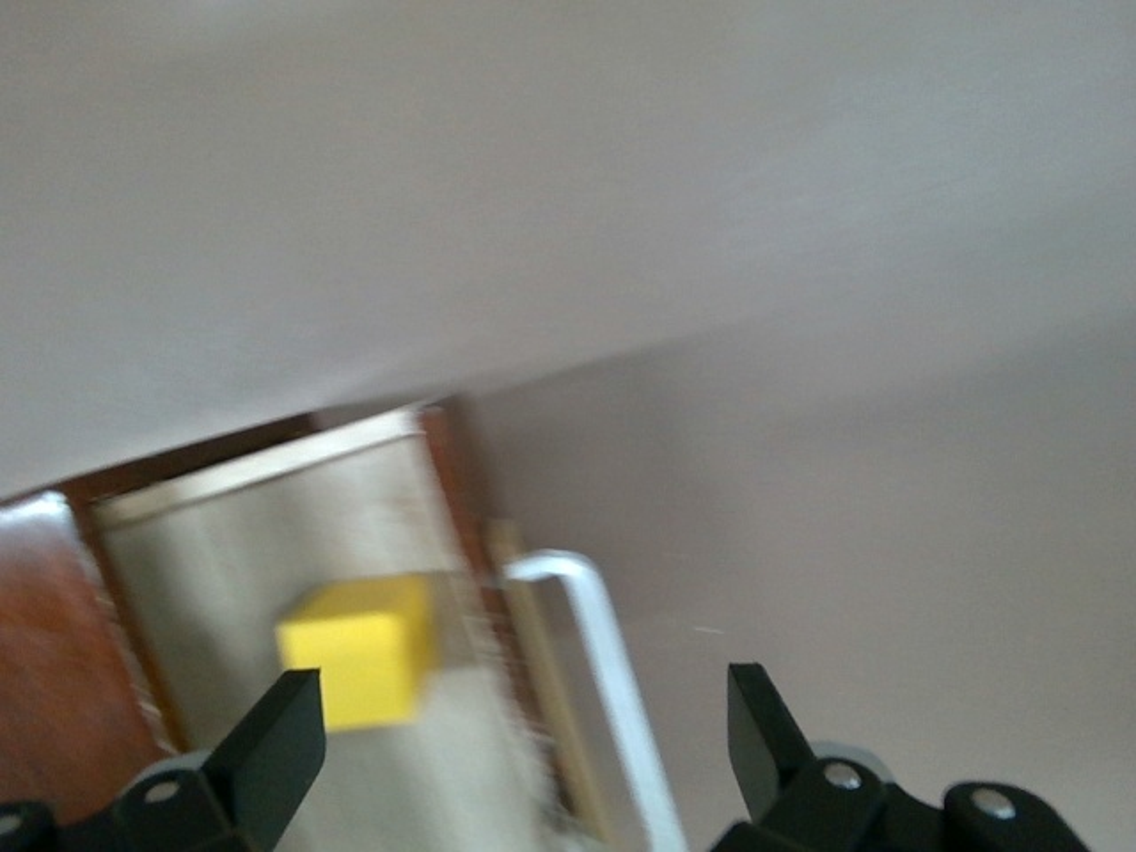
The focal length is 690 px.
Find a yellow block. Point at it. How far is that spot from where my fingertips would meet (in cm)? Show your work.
Where the fingertips would meet: pixel (527, 678), depth ≈ 16.4 cm
Yellow block: pixel (364, 631), depth ≈ 28.5 cm
Forward = object depth - fingertip depth = 28.5 - 16.4 = 12.1 cm
Right of the fingertips ≈ -7.6 cm
Down from the fingertips ≈ 2.4 cm
Total distance = sqrt(forward^2 + right^2 + down^2) = sqrt(12.1^2 + (-7.6)^2 + 2.4^2) = 14.5 cm
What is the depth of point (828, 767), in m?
0.107
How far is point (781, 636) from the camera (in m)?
0.448
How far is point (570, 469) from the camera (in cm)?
44.0
